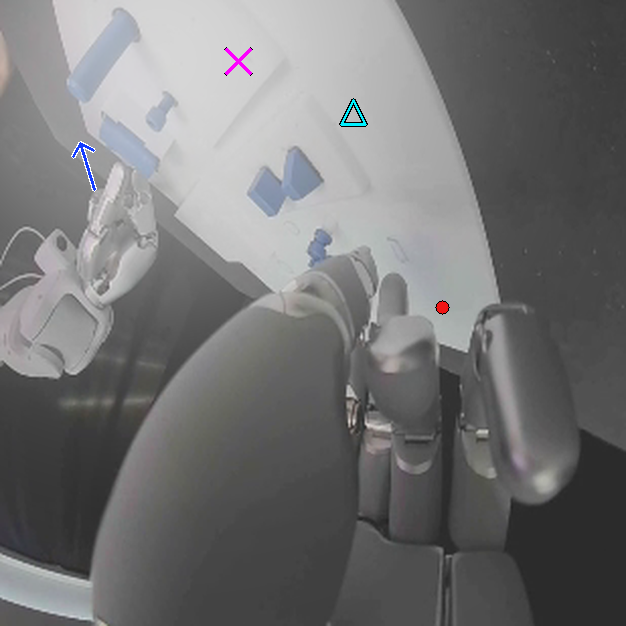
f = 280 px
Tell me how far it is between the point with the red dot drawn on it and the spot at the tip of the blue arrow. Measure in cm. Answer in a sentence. I'd say 62.7 cm.
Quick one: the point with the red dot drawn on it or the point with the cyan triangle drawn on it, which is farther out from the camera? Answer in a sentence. The farther one is the point with the red dot drawn on it.
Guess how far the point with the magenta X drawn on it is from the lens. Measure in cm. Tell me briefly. 10.7 cm, roughly.
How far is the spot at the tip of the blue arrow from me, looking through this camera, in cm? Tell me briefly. Roughly 37.5 cm.
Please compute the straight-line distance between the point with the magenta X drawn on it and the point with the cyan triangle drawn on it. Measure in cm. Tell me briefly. About 5.7 cm, straight-line.
